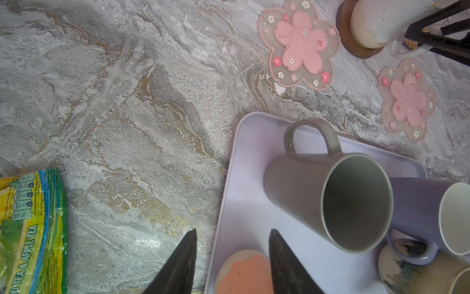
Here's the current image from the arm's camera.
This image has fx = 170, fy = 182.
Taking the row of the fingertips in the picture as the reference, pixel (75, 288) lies below it.
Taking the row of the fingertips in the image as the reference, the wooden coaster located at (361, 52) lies above it.
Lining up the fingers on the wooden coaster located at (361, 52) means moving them 0.23 m to the right and 0.09 m up.
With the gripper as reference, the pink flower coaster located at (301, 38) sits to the right.
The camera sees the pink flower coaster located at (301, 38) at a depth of 0.28 m.
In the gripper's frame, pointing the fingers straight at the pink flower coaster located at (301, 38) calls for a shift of 0.12 m to the right and 0.11 m up.
